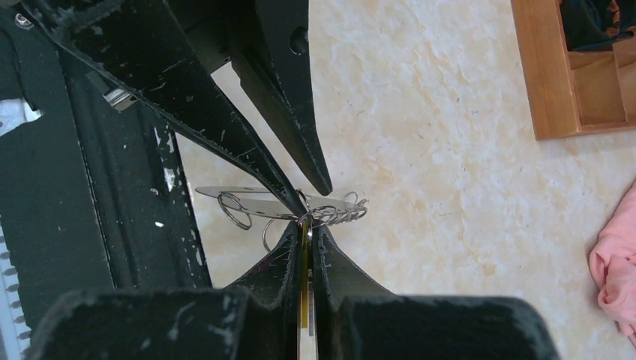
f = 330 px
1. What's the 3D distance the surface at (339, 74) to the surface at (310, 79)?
21 cm
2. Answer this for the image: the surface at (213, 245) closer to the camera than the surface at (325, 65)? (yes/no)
yes
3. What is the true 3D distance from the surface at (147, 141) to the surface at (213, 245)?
10 cm
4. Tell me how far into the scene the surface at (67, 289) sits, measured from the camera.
22 cm
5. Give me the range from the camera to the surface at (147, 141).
25 cm
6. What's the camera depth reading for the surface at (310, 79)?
12 cm
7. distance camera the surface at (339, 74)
31 cm
